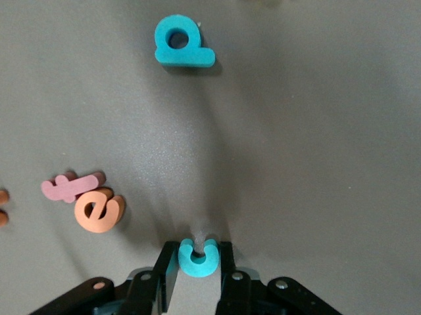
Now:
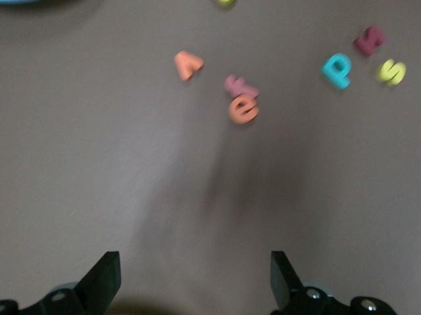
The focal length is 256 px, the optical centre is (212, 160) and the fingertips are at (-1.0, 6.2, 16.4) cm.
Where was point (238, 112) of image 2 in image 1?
[95, 217]
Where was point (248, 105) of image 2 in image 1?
[98, 204]
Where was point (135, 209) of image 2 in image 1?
out of view
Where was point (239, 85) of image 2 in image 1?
[65, 187]
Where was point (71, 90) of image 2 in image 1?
out of view
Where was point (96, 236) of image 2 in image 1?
out of view
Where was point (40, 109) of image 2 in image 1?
out of view
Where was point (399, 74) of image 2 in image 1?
out of view
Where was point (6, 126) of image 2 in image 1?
out of view
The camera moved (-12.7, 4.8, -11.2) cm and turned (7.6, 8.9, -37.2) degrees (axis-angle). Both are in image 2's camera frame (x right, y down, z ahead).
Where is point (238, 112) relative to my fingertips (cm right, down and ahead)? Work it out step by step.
Same point in image 1: (95, 217)
Lens distortion: small
With the camera's turn undone = (95, 217) rotated by (-7.6, -8.9, 37.2) degrees = (19, 152)
Shift in x = 19 - 238 = -219 px
Pixels from centre = 19 - 212 = -193 px
Depth = (focal length · move right - pixels from centre · move ahead) / shift = (256 · (-12.7) - (-193) · (-11.2)) / (-219) = (-3251.2 - 2161.6) / (-219) = -5412.8 / (-219) = 24.7 cm
Right of the camera = (x - centre x) · depth / focal length = (238 - 212) · 24.7 / 256 = 2.5 cm
Down from the camera = (y - centre y) · depth / focal length = (112 - 160) · 24.7 / 256 = -4.6 cm
From the fingertips = (right, down, depth) - fingertips = (2.5, -4.6, 24.7) - (-1.0, 6.2, 16.4) = (3.5, -10.8, 8.3) cm
If I closed now, would that point be between the fingertips? no
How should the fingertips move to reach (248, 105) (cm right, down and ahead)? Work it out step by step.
Same point in image 1: (98, 204)
Lens distortion: small
With the camera's turn undone = (98, 204) rotated by (-7.6, -8.9, 37.2) degrees = (32, 142)
Shift in x = 32 - 248 = -216 px
Pixels from centre = 32 - 212 = -180 px
Depth = (focal length · move right - pixels from centre · move ahead) / shift = (256 · (-12.7) - (-180) · (-11.2)) / (-216) = (-3251.2 - 2016) / (-216) = -5267.2 / (-216) = 24.4 cm
Right of the camera = (x - centre x) · depth / focal length = (248 - 212) · 24.4 / 256 = 3.4 cm
Down from the camera = (y - centre y) · depth / focal length = (105 - 160) · 24.4 / 256 = -5.2 cm
From the fingertips = (right, down, depth) - fingertips = (3.4, -5.2, 24.4) - (-1.0, 6.2, 16.4) = (4.4, -11.4, 8.0) cm
If I closed now, would that point be between the fingertips? no
